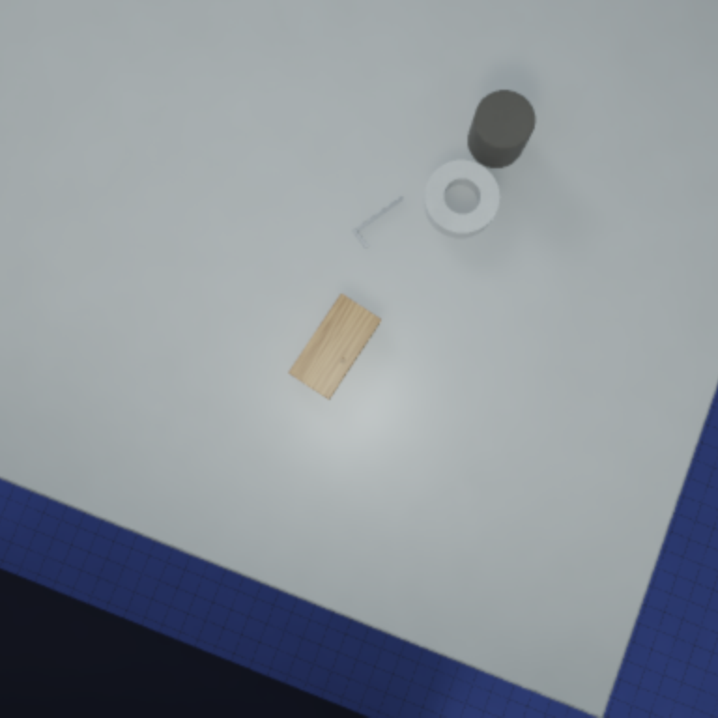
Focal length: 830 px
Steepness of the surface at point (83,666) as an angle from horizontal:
90°
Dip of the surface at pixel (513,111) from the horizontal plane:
0°
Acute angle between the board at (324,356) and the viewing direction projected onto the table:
38°
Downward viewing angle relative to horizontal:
84°
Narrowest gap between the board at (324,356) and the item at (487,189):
10 cm
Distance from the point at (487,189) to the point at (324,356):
20 cm
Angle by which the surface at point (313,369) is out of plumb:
90°
